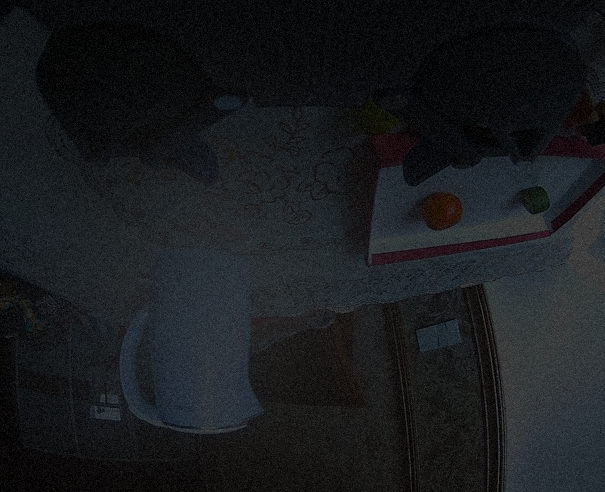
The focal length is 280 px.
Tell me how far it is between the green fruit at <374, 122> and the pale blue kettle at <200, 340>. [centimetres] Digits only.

30

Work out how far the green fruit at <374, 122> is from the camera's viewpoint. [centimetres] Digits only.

16

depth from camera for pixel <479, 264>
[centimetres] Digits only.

52

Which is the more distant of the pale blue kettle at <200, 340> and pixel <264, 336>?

pixel <264, 336>

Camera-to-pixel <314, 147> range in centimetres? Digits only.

21

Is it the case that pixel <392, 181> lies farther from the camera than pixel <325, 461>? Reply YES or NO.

NO

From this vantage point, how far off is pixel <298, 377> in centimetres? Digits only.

144

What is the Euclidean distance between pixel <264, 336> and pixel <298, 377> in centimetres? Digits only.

30

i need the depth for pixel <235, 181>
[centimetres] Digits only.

24

